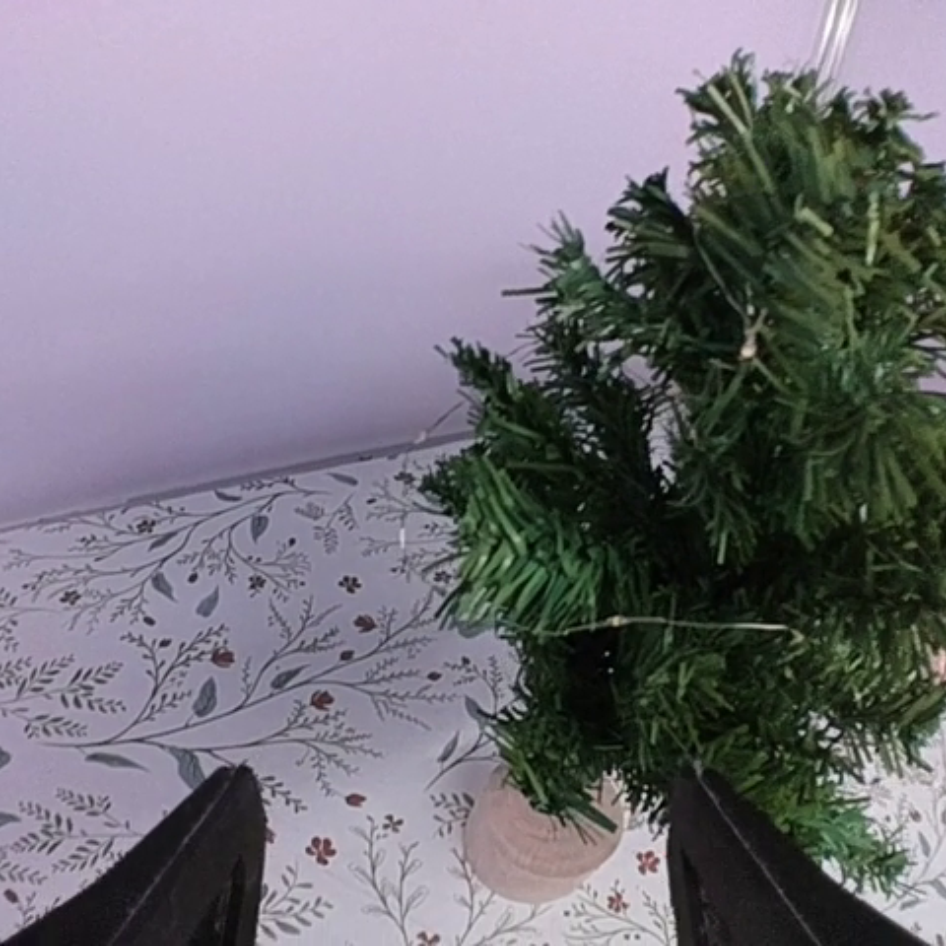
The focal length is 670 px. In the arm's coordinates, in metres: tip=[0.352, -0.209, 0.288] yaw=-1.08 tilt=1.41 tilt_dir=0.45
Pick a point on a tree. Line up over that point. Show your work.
Tree: pixel (730, 531)
Going straight down, the gripper lands: below the image
Gap right in the image ≈ 0.063 m
Gap up in the image ≈ 0.069 m
Image right, in the arm's axes = (cos(yaw), sin(yaw)) = (cos(-1.08), sin(-1.08)) = (0.471, -0.882)
Image up, in the arm's axes = (-sin(yaw), cos(yaw)) = (0.882, 0.471)
Move = gap right × image right + gap up × image up = 0.063 × (0.471, -0.882) + 0.069 × (0.882, 0.471) = (0.091, -0.023) m
Goal = tip + move = (0.352, -0.209) + (0.091, -0.023) = (0.443, -0.232) m
Length of the move = √(0.091² + (-0.023)²) = 0.094 m
Lined up before the move (within 0.02 m)? 0.094 ≥ 0.02, so no
